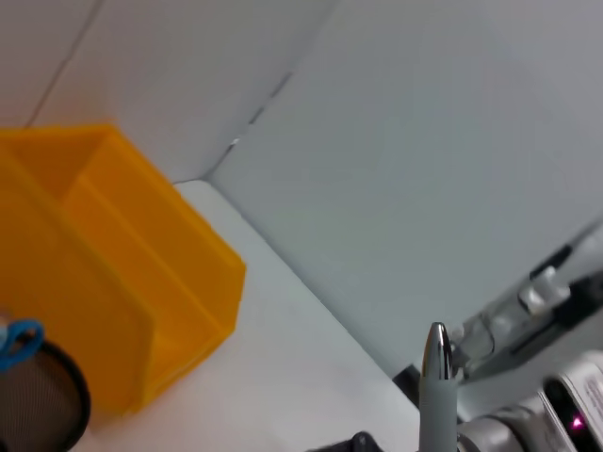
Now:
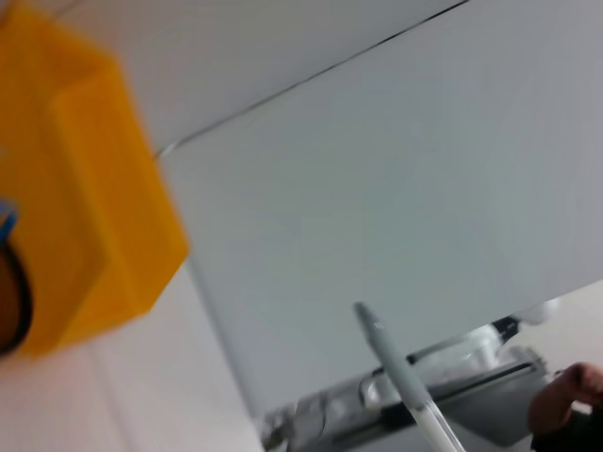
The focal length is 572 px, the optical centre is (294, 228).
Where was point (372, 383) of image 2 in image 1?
[530, 290]
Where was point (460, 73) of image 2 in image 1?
out of view
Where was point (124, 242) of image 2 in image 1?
[188, 277]
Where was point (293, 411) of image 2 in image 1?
[461, 335]
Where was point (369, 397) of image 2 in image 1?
[532, 304]
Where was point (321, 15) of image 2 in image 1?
out of view
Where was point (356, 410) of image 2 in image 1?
[524, 318]
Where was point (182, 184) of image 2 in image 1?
[247, 182]
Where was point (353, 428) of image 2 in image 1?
[528, 335]
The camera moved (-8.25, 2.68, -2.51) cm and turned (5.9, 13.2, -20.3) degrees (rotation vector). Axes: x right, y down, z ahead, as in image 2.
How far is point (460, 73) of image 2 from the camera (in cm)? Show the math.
Same point in image 1: out of view, so can't triangulate
Depth by eye ≈ 76.1 cm
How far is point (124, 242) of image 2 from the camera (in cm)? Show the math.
Same point in image 1: (188, 277)
Lens distortion: small
Without the rotation = (188, 277) rotated by (-5.9, -13.2, 20.3) degrees = (21, 274)
Shift in x = 21 − 124 = -103 px
Pixels from centre = 21 − 294 = -273 px
Depth = (focal length × move right − pixels from centre × move ahead) ÷ shift = (572 × (-8.25) − (-273) × (-2.51)) ÷ (-103) = (-4719 − 685.23) ÷ (-103) = -5404.23 ÷ (-103) = 52.5 cm
